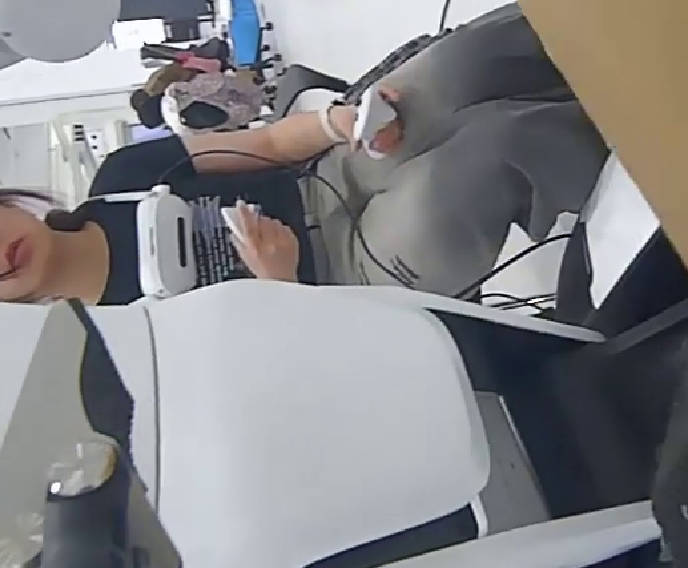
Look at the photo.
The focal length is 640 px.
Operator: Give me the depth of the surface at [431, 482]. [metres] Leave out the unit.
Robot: 0.366
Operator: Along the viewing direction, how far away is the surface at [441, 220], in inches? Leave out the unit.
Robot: 32.4
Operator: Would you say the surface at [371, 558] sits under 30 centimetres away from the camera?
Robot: No.
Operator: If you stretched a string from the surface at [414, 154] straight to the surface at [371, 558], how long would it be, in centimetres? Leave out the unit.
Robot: 60.0
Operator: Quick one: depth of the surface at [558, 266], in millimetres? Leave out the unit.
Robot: 1007
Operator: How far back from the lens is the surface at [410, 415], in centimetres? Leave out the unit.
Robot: 37.1
